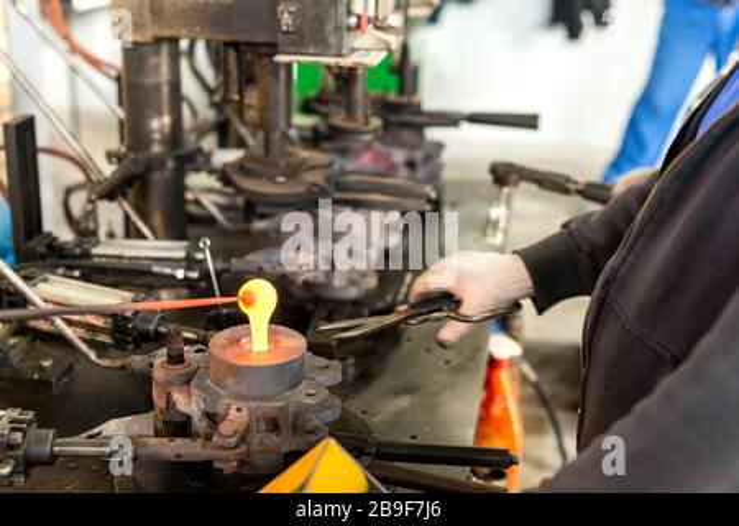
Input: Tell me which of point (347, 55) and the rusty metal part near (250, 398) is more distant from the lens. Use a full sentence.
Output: Measured from the camera, the farther of point (347, 55) and the rusty metal part near (250, 398) is point (347, 55).
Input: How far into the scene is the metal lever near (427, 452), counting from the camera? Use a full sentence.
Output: Looking through the camera, the metal lever near (427, 452) is about 1.51 meters away.
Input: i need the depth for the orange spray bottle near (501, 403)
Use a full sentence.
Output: In this image, the depth of the orange spray bottle near (501, 403) is roughly 2.23 meters.
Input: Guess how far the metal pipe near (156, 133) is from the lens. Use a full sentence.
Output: From the viewpoint of this photo, the metal pipe near (156, 133) is 2.02 meters away.
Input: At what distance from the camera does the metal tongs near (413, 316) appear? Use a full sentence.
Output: The distance from the camera to the metal tongs near (413, 316) is 1.71 meters.
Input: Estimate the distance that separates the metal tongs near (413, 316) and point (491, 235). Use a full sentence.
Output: Between the metal tongs near (413, 316) and point (491, 235), the distance is 0.66 meters.
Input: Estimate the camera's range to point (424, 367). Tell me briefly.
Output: The camera sees point (424, 367) at a depth of 1.83 meters.
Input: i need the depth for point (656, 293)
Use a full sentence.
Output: From the viewpoint of this photo, point (656, 293) is 1.41 meters away.
